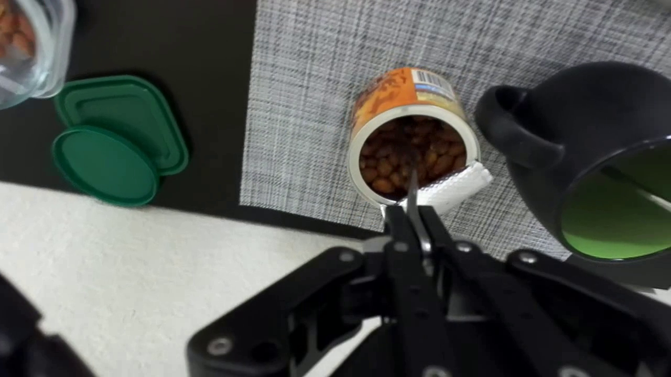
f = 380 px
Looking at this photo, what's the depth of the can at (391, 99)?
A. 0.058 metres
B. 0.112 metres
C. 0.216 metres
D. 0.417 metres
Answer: C
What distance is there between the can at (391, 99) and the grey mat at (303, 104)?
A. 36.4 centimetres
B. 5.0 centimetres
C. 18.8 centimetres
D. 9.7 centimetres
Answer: D
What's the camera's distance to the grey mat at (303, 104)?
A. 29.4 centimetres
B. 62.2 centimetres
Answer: A
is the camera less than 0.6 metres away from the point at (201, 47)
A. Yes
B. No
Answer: A
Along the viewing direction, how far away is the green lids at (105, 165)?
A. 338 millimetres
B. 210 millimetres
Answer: A
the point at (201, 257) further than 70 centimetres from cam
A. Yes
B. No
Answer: B
